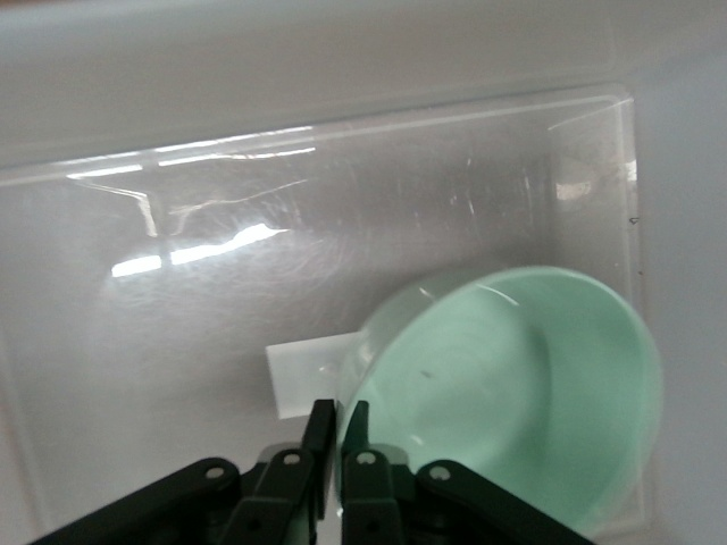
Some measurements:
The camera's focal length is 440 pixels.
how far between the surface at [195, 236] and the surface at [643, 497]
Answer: 25.0 cm
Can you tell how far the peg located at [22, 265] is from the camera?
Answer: no peg in view
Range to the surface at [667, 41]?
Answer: 18.1 cm
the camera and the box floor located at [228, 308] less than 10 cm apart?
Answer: no
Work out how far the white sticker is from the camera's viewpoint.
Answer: 20.1 cm
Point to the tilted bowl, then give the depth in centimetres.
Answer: [534, 387], 19.6 cm
